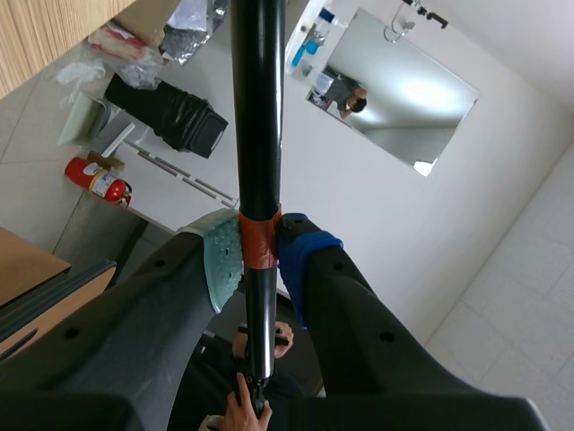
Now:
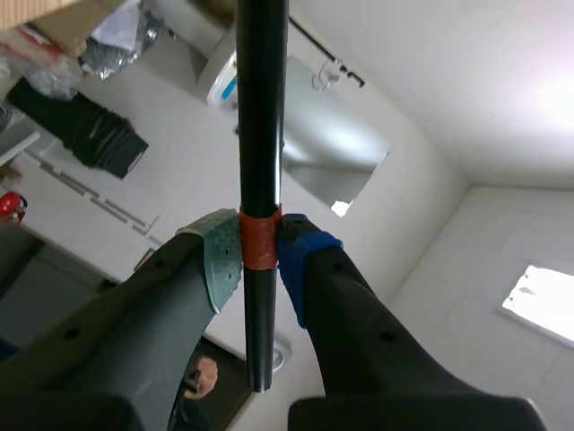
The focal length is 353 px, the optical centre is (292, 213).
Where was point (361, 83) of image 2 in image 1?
[444, 24]
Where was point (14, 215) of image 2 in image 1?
[123, 199]
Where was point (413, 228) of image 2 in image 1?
[508, 183]
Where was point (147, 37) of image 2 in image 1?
[216, 15]
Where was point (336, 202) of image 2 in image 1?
[417, 163]
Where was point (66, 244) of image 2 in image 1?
[166, 222]
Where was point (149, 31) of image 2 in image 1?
[217, 9]
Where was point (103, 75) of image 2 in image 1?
[181, 60]
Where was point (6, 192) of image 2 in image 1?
[114, 180]
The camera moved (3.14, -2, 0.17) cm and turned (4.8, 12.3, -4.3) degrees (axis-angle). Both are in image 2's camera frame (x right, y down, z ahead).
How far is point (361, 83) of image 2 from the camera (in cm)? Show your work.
Match in image 1: (444, 24)
Lens distortion: small
Corrected for the turn = (444, 24) rotated by (-4.8, -12.3, 4.3) degrees = (368, 79)
Shift in x = 368 − 361 = 7 px, too small to triangulate
Estimated depth ≈ 146.1 cm
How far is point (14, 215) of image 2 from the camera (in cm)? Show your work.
Match in image 1: (123, 199)
Lens distortion: small
Corrected for the turn = (123, 199) rotated by (-4.8, -12.3, 4.3) degrees = (18, 211)
Shift in x = 18 − 14 = 4 px, too small to triangulate
Estimated depth ≈ 172.4 cm
